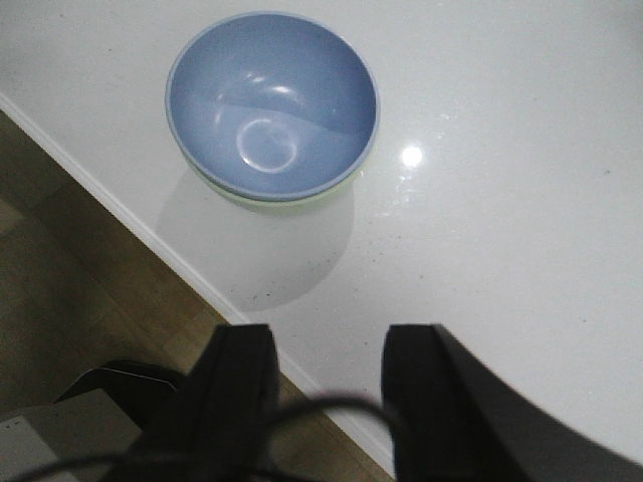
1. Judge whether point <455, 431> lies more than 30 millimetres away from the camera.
Yes
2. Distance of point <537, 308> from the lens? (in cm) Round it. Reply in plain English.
Looking through the camera, point <537, 308> is about 34 centimetres away.
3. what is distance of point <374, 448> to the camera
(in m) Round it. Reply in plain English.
The camera is separated from point <374, 448> by 0.30 metres.
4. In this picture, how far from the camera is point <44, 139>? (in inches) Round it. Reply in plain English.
Looking through the camera, point <44, 139> is about 15 inches away.
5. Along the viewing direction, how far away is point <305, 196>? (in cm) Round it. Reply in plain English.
The camera is separated from point <305, 196> by 30 centimetres.
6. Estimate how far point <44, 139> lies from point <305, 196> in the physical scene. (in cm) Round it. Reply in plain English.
The segment joining point <305, 196> and point <44, 139> has a length of 23 centimetres.
